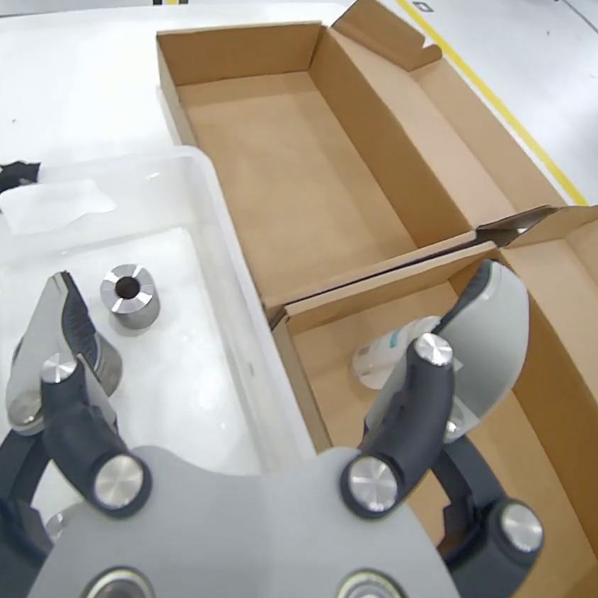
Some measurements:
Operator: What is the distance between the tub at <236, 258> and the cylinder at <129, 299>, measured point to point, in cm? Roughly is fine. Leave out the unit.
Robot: 9
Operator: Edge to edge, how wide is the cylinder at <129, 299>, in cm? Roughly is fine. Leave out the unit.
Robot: 4
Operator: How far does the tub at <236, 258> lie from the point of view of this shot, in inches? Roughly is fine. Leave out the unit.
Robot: 9
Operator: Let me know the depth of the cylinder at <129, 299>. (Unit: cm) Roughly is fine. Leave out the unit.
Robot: 24
